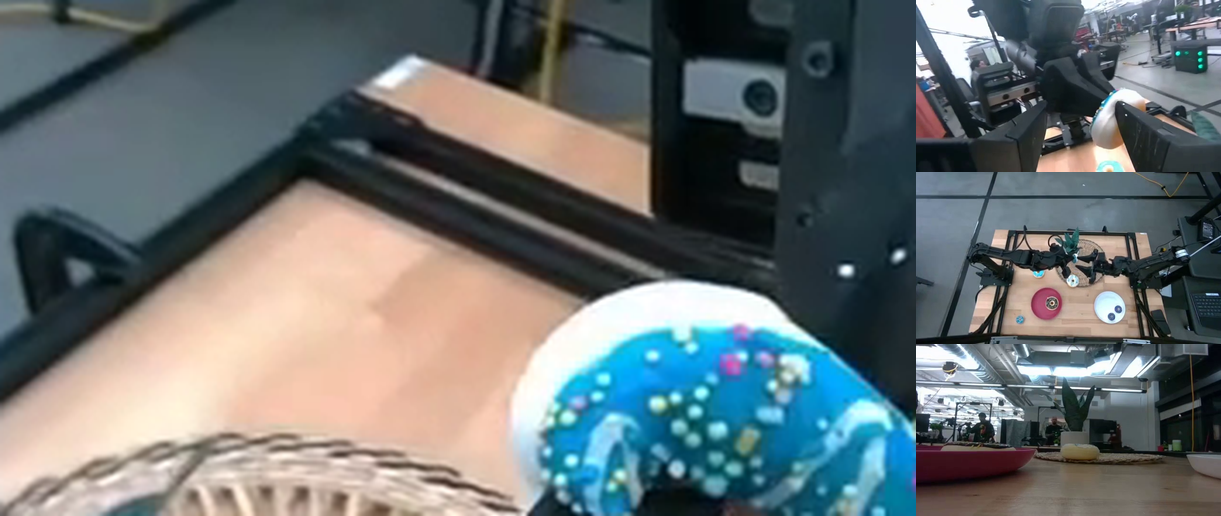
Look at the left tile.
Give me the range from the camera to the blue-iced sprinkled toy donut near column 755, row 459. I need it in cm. Close to 9.8 centimetres.
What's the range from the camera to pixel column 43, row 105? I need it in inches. Roughly 97.8 inches.
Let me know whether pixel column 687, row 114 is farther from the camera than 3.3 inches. Yes.
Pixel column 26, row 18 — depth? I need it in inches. It's roughly 109.9 inches from the lens.
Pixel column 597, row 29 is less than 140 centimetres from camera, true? No.
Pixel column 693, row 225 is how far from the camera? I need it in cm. 20.6 centimetres.
